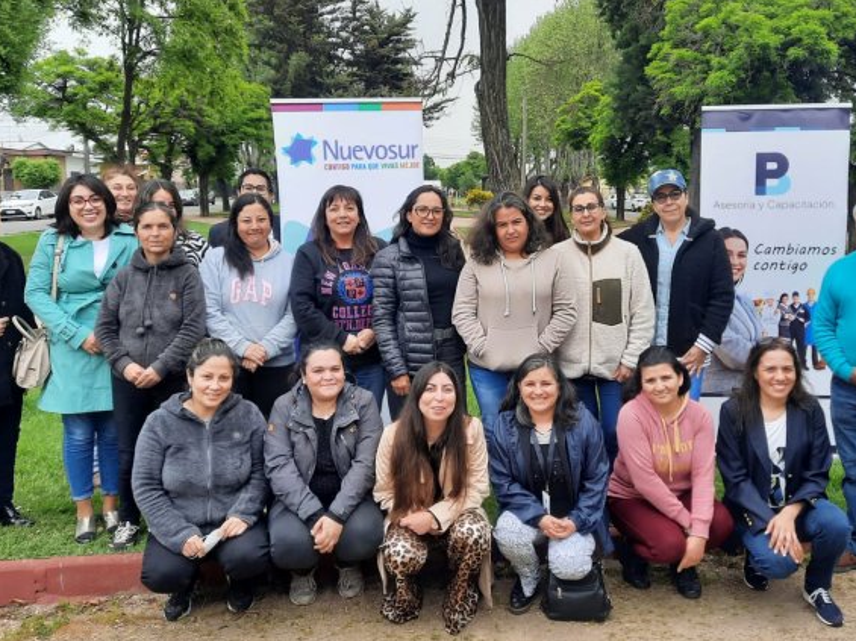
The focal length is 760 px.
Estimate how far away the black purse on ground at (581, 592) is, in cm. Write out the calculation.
Edge pixels: (540, 603), (611, 602)
True size ≈ 31.1 cm
Size in the image = √((611 - 540)² + (603 - 602)²) = 71 px
Distance = focal length × true size / size in the image = 760 × 31.1 / 71 = 332.9 cm
